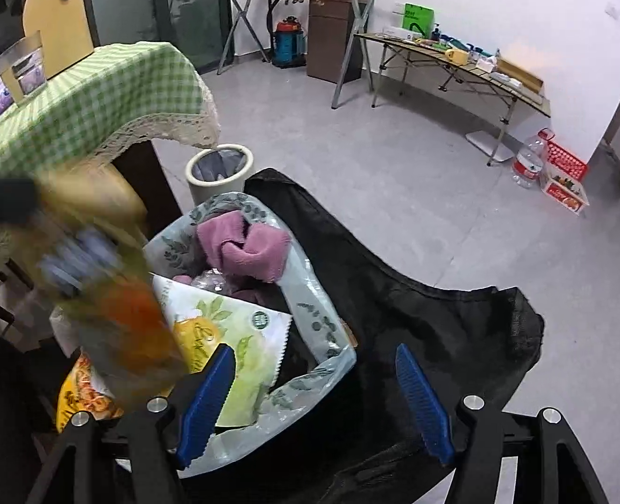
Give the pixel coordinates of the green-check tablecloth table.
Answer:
(85, 111)

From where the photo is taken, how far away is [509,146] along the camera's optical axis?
4.705ft

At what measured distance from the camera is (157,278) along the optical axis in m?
0.233

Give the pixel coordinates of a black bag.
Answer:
(436, 327)

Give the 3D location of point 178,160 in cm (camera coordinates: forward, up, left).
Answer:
(129.2, 46.5, 65.7)

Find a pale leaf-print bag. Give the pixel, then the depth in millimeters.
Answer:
(319,331), 211 millimeters

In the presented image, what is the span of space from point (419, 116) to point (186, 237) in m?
1.769

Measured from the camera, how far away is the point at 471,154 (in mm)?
1390

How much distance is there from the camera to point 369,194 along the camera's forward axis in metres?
1.143

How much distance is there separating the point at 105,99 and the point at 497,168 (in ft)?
5.637

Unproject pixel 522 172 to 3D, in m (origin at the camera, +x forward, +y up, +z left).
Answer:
(1.225, 0.461, -1.156)

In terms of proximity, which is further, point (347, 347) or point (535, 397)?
point (535, 397)

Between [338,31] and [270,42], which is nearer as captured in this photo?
[338,31]

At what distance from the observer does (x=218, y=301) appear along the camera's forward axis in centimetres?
23.6

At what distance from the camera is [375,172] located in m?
1.233

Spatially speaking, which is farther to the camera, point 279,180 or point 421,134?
point 421,134

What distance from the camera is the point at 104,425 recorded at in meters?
0.058

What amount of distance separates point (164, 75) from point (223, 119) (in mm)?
1485

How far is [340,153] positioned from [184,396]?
1.354m

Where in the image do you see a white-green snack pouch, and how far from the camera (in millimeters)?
(244, 331), 233 millimeters

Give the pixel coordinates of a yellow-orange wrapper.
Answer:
(80, 402)

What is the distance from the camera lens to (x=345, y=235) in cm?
37.9

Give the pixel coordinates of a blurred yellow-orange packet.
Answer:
(131, 317)
